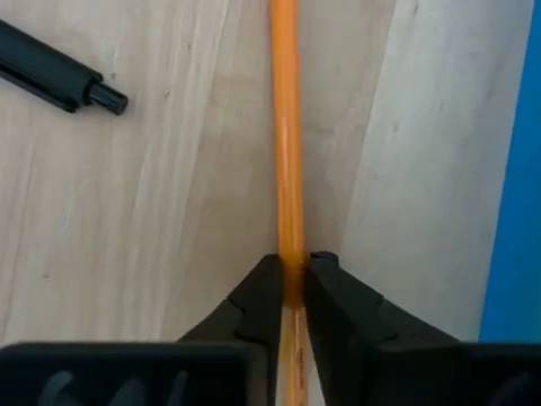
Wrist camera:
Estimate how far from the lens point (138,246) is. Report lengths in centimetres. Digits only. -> 10.5
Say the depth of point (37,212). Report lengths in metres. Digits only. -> 0.102
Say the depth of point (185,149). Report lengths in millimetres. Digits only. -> 105
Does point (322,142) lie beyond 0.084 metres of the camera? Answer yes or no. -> Yes.
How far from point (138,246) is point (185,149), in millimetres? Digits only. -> 32
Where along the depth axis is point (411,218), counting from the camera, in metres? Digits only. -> 0.112
